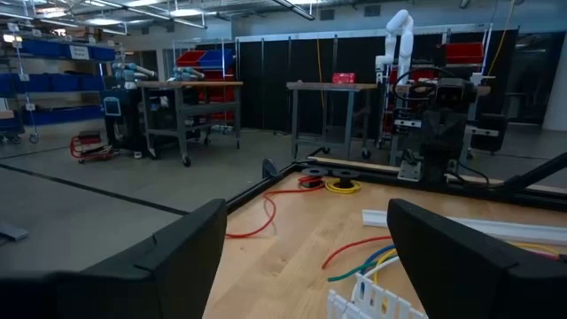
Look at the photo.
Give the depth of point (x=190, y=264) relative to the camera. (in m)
Around 0.07 metres.
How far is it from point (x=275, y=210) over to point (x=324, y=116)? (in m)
Around 3.20 metres.
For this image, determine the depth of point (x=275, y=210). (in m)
Around 0.59 metres.
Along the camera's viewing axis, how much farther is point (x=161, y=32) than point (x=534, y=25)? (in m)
Around 1.54 metres.
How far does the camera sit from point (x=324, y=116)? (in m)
Around 3.68 metres.
